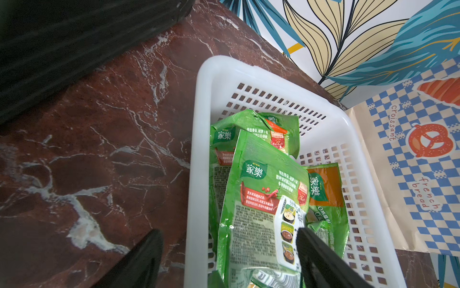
[request] what's the x/y/z offset of the green packet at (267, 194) from the fingertips in mm? camera axes: x right, y down, z forward
[reply] (39, -1, 73)
